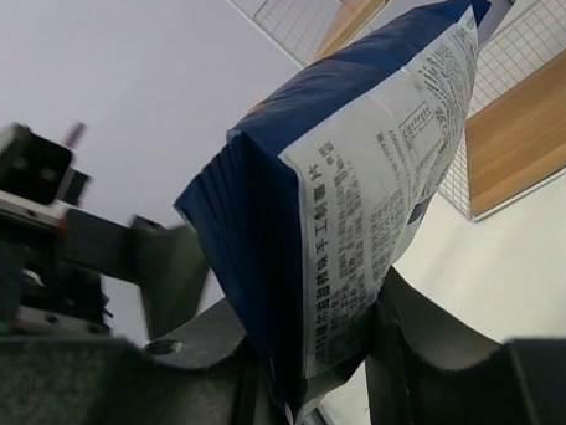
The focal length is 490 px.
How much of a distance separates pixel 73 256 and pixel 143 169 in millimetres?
447

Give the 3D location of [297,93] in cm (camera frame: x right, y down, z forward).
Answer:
(0.3, -2.3, 9.3)

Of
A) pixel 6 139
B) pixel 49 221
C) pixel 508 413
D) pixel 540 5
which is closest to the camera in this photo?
pixel 508 413

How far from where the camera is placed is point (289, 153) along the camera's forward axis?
0.248 feet

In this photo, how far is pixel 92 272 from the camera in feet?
0.93

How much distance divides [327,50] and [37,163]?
0.25 metres

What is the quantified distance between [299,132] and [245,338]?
0.04m

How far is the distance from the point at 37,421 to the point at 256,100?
72.2 centimetres

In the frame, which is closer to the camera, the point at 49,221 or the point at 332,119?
the point at 332,119

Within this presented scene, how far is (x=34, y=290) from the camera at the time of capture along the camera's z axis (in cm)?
25.7

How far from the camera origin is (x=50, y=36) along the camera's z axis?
0.66m

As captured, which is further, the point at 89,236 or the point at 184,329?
the point at 89,236

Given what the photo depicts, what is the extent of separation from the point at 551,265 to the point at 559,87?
0.23m

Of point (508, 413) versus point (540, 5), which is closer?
point (508, 413)

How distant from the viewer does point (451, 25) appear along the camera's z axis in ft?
0.42

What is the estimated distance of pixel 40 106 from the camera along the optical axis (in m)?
0.67

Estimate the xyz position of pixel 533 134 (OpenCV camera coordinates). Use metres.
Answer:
(0.272, -0.084, 0.501)

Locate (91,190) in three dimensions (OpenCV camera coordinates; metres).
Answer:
(-0.262, -0.031, 0.693)

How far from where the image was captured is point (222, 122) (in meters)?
0.72

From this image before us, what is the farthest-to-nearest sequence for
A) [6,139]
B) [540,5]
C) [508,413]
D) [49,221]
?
[540,5], [49,221], [6,139], [508,413]

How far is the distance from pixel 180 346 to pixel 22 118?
684 millimetres

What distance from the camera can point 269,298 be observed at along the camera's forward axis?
84mm

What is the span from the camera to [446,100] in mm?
115
